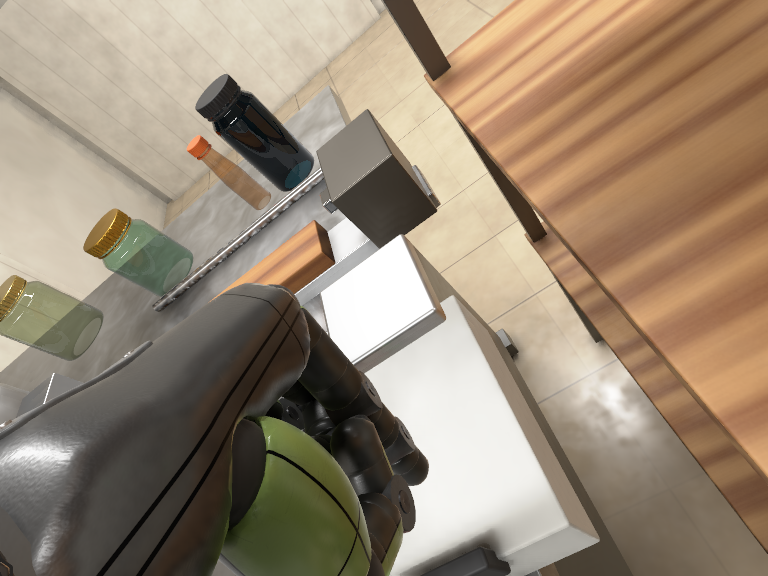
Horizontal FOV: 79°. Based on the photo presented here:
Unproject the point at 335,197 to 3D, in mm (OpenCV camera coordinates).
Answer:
(-44, -82, 418)

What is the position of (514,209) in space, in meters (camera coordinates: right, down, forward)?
(0.234, -0.141, 0.833)

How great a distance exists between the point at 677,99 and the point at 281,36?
128.48 inches

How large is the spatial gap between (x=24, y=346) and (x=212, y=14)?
223.4cm

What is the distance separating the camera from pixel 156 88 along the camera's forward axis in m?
3.148

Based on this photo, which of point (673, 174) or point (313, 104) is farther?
point (313, 104)

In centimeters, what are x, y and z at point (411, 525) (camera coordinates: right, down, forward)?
(0.9, 7.4, 14.4)

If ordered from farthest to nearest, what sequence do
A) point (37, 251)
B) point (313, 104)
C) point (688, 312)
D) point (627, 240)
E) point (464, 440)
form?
point (37, 251) > point (313, 104) > point (627, 240) > point (688, 312) > point (464, 440)

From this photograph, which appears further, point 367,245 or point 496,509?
point 367,245

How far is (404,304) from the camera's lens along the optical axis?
185 millimetres

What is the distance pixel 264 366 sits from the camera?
0.109m

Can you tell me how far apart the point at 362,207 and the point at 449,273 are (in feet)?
4.063

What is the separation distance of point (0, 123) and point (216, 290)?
10.328 ft

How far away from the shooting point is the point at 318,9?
306.5cm

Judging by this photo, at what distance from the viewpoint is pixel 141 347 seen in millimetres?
103

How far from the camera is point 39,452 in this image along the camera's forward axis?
0.222 feet

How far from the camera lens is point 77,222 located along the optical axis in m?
2.858

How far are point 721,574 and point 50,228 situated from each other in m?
3.229

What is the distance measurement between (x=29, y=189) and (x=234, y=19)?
162.1cm

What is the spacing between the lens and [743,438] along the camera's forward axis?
10.11 inches

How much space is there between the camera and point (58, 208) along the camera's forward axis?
2.795 m

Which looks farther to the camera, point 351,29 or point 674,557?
point 351,29

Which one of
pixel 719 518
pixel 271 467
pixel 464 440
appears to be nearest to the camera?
pixel 271 467
